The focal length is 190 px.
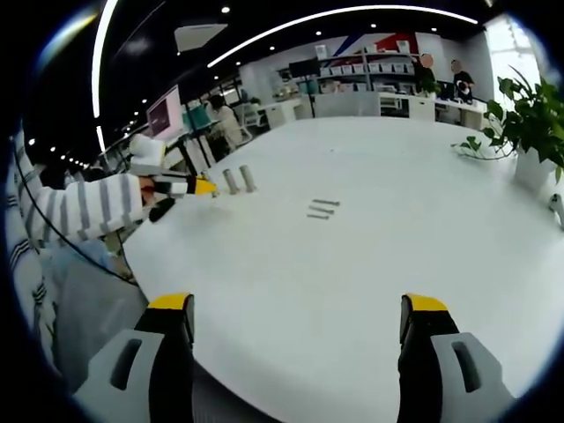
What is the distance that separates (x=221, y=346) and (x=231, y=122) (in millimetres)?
2502

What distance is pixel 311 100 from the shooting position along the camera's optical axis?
11.382 feet

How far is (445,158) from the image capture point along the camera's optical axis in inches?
14.97

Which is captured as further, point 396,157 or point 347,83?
point 347,83

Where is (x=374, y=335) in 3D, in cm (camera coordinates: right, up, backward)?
(8.5, -12.2, -14.7)

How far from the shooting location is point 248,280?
240 mm

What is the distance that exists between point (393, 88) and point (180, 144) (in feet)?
16.037

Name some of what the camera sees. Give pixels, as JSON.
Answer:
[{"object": "striped sleeve", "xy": [79, 206]}]

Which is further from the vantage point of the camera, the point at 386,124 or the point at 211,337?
the point at 386,124

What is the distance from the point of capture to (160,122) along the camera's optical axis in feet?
2.261

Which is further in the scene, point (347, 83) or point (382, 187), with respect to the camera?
point (347, 83)

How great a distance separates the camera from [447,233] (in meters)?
0.210

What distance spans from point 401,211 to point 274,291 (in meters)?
0.236

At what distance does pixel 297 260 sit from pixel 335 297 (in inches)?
3.04

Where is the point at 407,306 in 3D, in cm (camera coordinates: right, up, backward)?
(4.9, -3.8, -6.0)

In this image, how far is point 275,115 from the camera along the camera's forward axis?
317.0 centimetres

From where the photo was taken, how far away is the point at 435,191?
287 mm

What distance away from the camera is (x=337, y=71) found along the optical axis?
3863 millimetres
